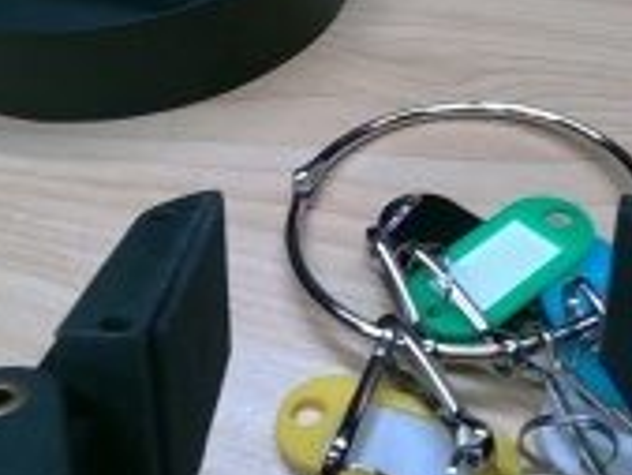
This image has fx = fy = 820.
Which lies at a shorter distance from the camera: the point at (87,188) or the spot at (476,342)? -> The spot at (476,342).
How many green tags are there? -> One green tag
What depth would a depth sensor at the camera report for the point at (24,278) in cm? -> 19.4 centimeters.
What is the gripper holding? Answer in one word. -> Nothing
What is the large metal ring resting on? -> The large metal ring is resting on a light wood-grain surface.
Next: the point at (416,364) or the point at (173,173), which is closer to the camera? -> The point at (416,364).
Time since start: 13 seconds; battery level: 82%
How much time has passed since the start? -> 13 seconds have passed since the start.
Measure how far the spot at (476,342) and the point at (1,402) are from each other. Measure in cm. -> 10.5 centimeters.
